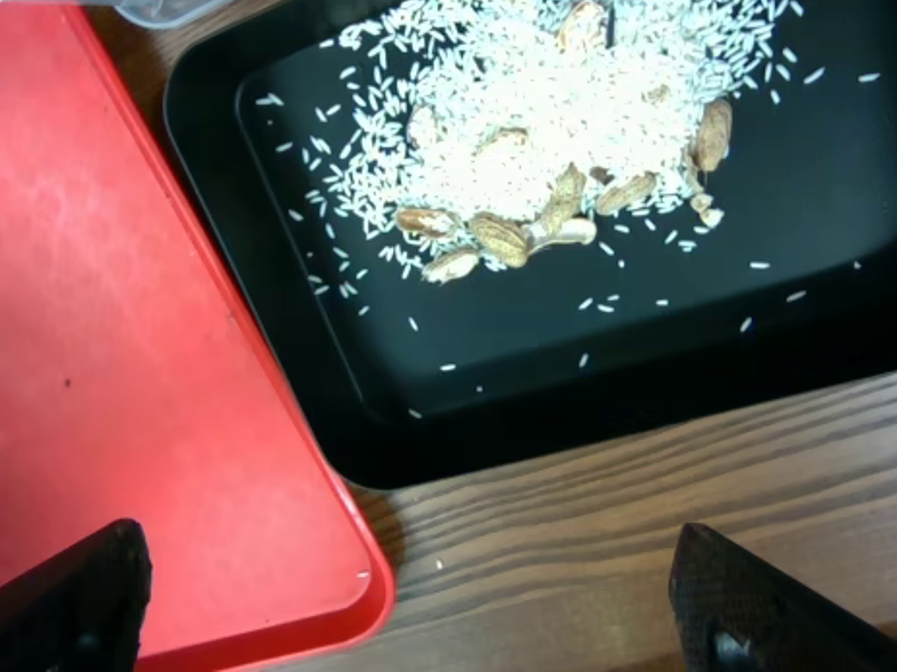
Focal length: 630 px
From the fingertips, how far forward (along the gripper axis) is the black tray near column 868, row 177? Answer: 16.1 cm or so.
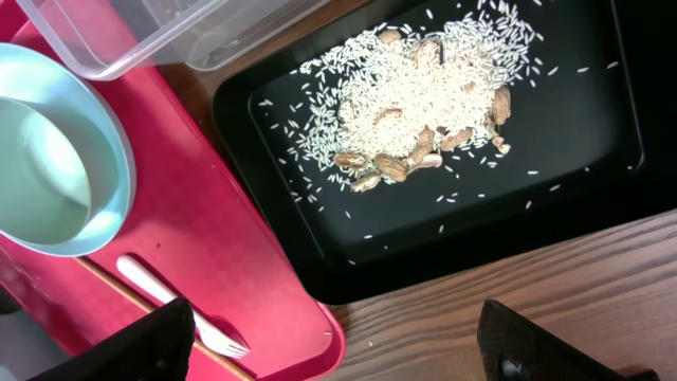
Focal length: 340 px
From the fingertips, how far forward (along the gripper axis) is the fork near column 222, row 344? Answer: 17.4 cm or so.
